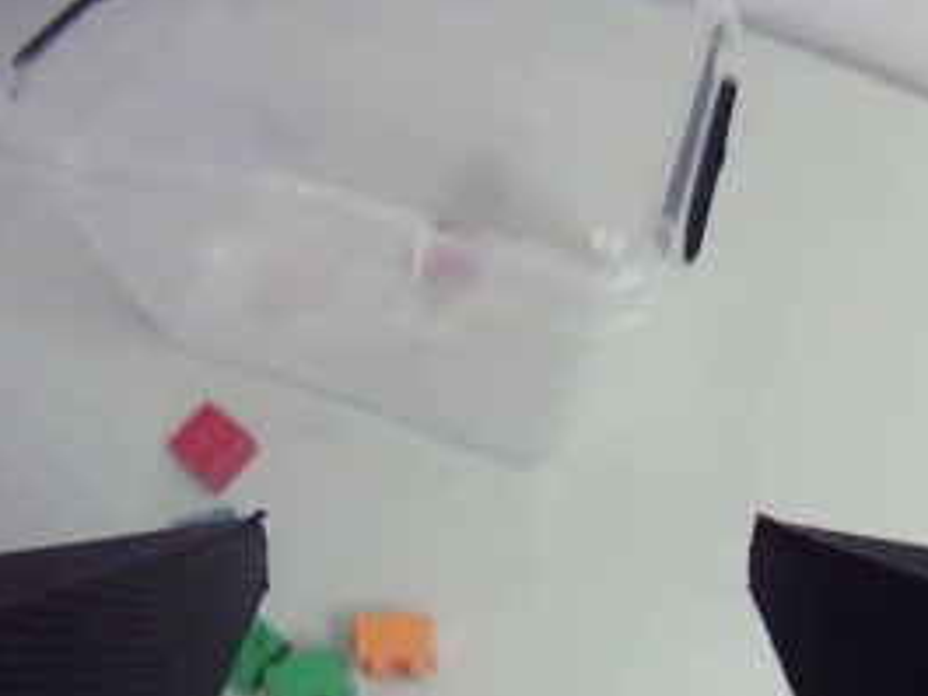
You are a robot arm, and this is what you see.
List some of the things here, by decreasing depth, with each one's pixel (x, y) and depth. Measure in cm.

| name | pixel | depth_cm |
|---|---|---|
| red toy brick | [211, 445] | 36.0 |
| green toy brick | [260, 648] | 30.6 |
| orange toy brick | [386, 645] | 30.0 |

